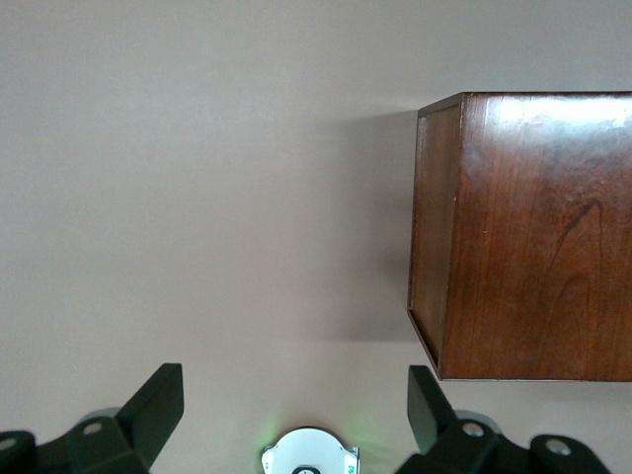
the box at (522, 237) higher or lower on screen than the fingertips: higher
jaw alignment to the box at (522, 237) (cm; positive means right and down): [24, -4]
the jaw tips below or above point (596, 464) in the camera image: above
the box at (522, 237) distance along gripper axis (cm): 28
